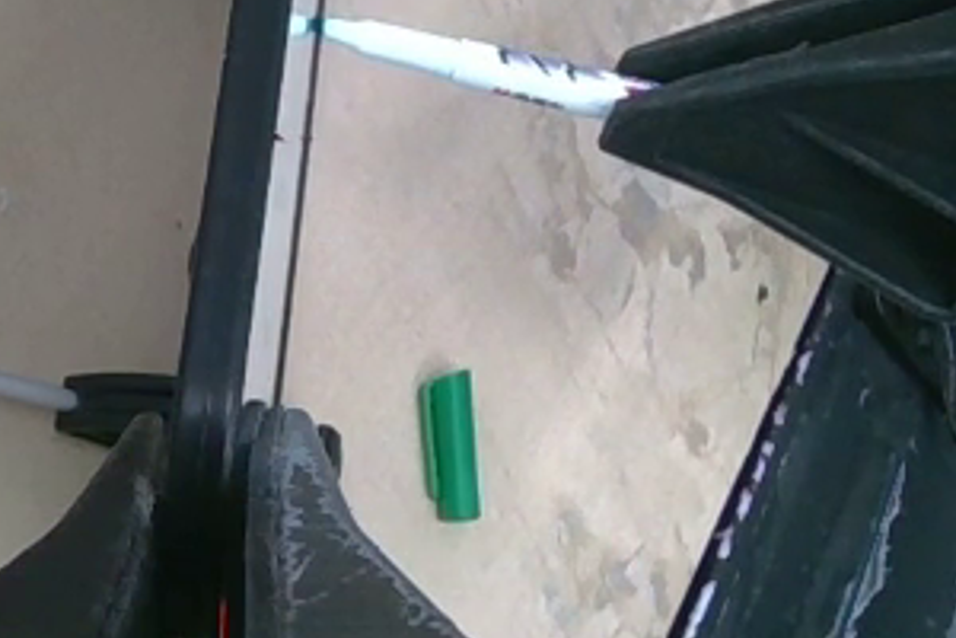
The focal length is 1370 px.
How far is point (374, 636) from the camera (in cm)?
8.9
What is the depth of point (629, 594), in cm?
41.6
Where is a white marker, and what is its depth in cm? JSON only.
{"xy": [511, 71], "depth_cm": 29.2}
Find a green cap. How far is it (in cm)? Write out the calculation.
Location: (444, 390)
Opposite edges: (443, 375), (456, 521)
Span in the image = sqrt((456 - 443)^2 + (521 - 375)^2) = 147 px
Physical span: about 4.0 cm
Depth = focal length * physical span / span in the image = 1370 * 4.0 / 147 = 37.3 cm
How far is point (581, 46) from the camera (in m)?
0.47
